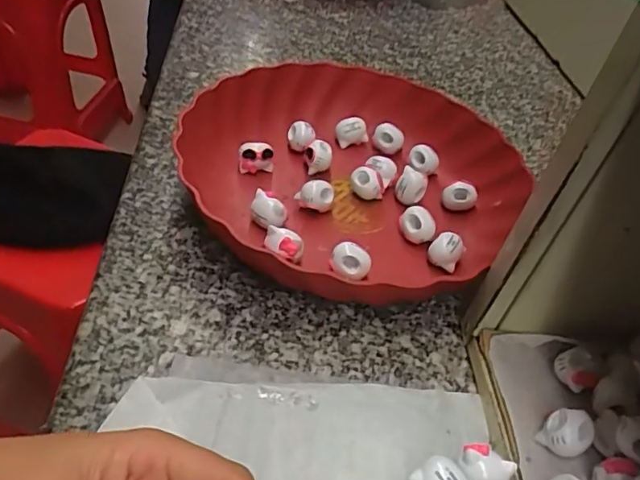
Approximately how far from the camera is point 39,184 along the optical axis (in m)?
0.687

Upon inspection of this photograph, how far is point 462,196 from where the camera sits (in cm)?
41.0

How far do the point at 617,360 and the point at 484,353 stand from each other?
0.069 m

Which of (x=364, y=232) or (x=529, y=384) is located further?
(x=364, y=232)

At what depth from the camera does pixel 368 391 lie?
28.5cm

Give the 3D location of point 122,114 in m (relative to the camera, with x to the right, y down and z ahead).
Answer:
(-0.675, -0.428, 1.871)

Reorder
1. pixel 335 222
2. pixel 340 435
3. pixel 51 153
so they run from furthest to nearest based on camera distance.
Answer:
pixel 51 153 > pixel 335 222 > pixel 340 435

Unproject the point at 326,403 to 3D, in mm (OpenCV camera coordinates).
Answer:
(3, 84, 280)

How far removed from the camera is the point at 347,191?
0.420 metres

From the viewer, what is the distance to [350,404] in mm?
281

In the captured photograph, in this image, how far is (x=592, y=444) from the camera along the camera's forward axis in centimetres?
26.7

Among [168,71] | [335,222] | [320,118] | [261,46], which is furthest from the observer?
[261,46]

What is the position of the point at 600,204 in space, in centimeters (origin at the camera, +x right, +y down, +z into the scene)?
(12.5, -1.6, 24.5)

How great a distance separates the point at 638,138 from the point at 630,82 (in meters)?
0.028

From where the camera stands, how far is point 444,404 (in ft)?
0.946

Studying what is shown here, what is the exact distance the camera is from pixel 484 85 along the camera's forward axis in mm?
605

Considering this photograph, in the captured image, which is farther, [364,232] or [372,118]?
[372,118]

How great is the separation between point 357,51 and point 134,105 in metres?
1.637

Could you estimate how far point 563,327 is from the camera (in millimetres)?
303

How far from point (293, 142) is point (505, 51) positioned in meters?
0.375

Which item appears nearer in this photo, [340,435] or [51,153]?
[340,435]

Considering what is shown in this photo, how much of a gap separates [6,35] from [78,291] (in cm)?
100.0

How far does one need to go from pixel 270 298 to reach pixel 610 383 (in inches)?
7.47
